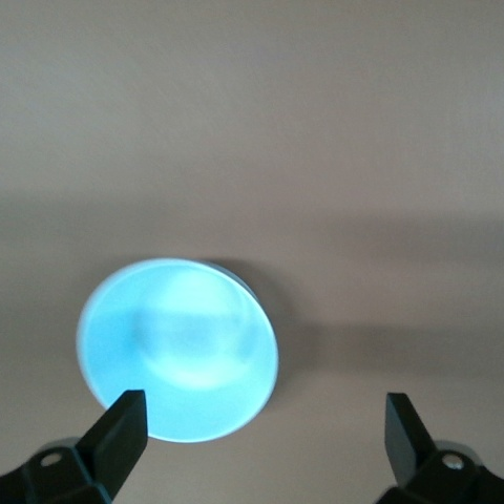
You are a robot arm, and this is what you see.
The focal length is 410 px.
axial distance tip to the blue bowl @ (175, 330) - 0.12 m
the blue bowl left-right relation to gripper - left
